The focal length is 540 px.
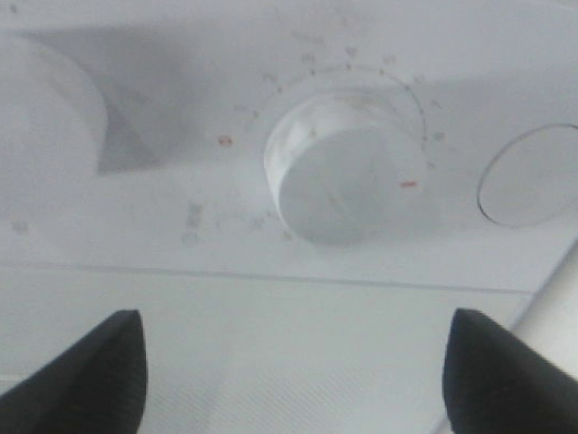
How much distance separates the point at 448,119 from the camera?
0.149 m

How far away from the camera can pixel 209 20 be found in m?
0.121

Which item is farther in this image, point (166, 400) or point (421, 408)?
point (421, 408)

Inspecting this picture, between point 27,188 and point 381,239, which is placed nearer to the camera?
point 27,188

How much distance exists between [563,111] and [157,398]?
0.549ft

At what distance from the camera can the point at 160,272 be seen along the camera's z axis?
165 mm

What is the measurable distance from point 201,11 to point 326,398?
0.538 feet

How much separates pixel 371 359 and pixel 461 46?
126 millimetres

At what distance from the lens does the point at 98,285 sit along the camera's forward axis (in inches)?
6.47

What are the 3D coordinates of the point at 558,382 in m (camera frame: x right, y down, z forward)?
(0.044, 0.027, 0.090)

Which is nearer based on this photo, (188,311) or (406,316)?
(188,311)

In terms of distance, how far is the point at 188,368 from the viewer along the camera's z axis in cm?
19.7

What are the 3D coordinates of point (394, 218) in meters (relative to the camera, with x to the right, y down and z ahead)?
(0.032, 0.000, 0.168)

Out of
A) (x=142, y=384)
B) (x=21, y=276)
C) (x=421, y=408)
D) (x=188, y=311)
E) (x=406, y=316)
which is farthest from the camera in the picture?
(x=421, y=408)

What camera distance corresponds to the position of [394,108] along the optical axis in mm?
140

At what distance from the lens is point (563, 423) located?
0.255ft

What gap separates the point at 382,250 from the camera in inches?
6.90

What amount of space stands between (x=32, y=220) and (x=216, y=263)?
0.052m

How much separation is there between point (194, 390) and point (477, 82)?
146mm

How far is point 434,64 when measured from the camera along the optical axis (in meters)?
0.138

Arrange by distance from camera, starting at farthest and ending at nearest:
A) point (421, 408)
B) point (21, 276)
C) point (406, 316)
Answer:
point (421, 408) > point (406, 316) > point (21, 276)

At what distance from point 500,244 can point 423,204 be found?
38 millimetres

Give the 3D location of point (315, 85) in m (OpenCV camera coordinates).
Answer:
(0.007, -0.033, 0.135)
